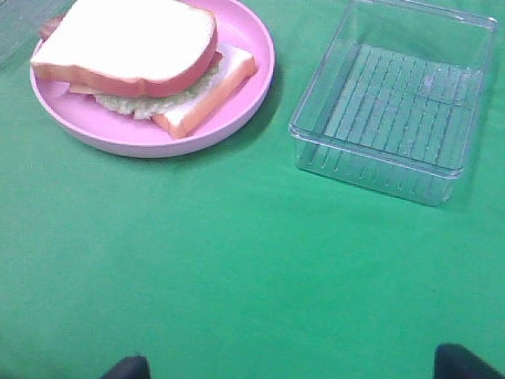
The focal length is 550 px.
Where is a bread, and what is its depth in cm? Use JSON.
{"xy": [134, 49], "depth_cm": 45.2}
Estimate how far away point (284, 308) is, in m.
0.38
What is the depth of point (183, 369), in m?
0.36
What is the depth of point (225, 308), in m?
0.38
